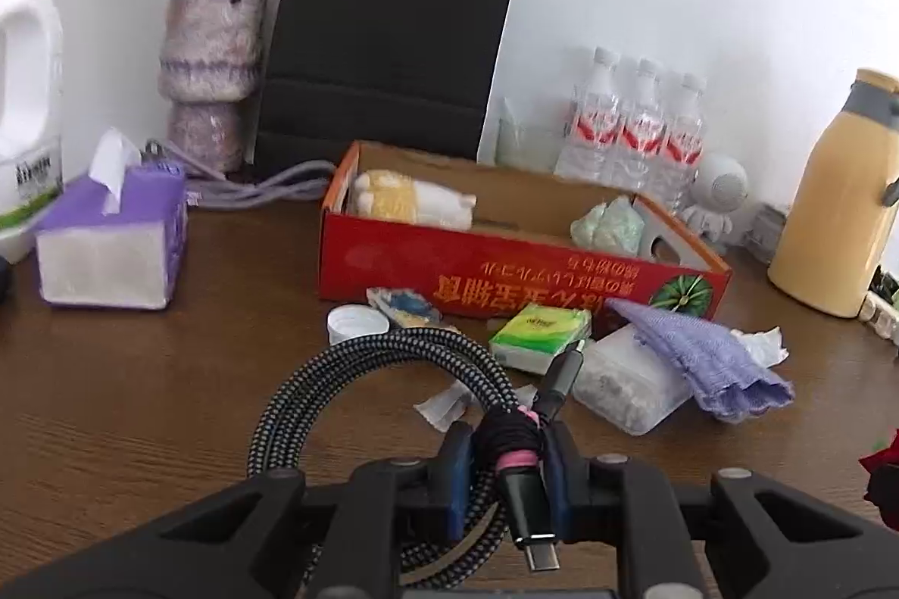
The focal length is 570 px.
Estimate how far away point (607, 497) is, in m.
0.096
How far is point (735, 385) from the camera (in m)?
0.320
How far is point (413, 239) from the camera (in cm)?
39.1
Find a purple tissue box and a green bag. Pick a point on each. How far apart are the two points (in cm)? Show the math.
Purple tissue box: at (111, 244), depth ≈ 30.1 cm
Green bag: at (611, 225), depth ≈ 58.1 cm
Offset across the image ≈ 36.7 cm
Depth offset = 58.1 − 30.1 = 28.0 cm
Total distance = √(offset across the image² + depth offset²) = √(36.7² + 28.0²) = 46.2 cm
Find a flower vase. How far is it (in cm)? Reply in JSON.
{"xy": [213, 70], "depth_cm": 53.3}
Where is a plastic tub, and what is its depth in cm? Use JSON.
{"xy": [626, 388], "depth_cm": 33.7}
